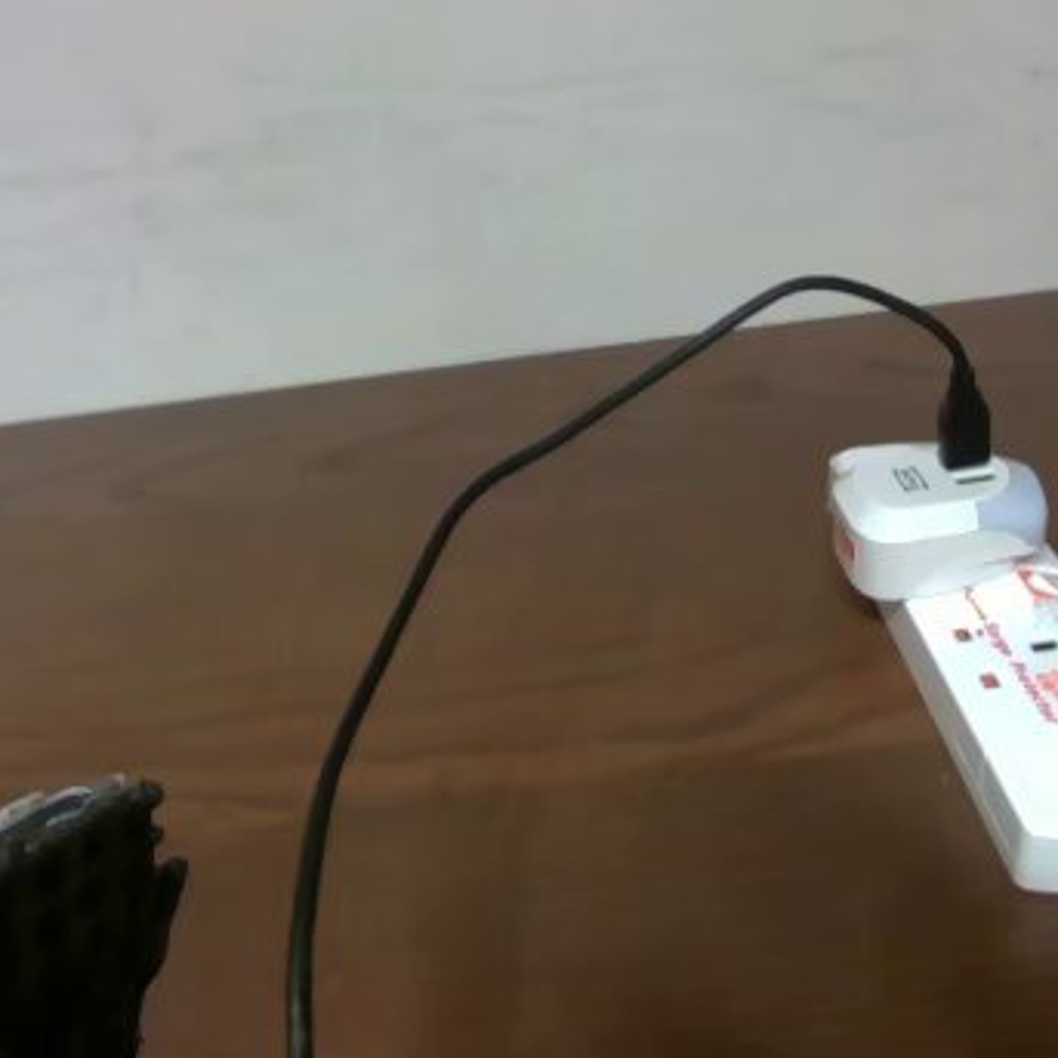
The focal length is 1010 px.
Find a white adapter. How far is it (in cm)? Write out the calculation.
Position in the image: (936, 522)
Edge pixels: (834, 522), (1044, 522)
Apparent span = 1044 - 834 = 210 px
Real span: about 7.2 cm
Distance from the camera = focal length * real span / apparent span = 1010 * 7.2 / 210 = 34.6 cm
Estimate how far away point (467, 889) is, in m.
0.291
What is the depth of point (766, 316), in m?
0.618
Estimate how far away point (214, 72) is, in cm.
52.5
